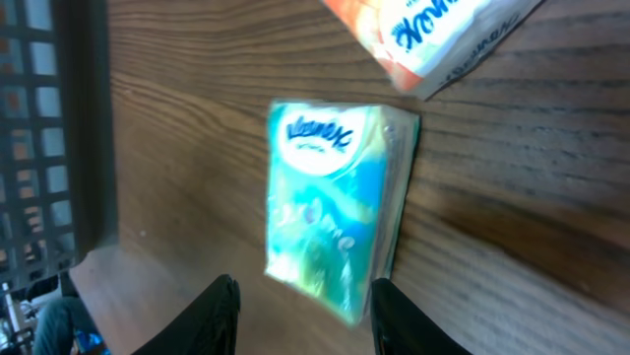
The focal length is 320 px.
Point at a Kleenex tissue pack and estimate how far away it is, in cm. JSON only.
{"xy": [342, 146], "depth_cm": 10.4}
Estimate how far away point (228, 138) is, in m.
0.196
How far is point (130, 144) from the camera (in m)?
0.306
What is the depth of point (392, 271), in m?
0.131
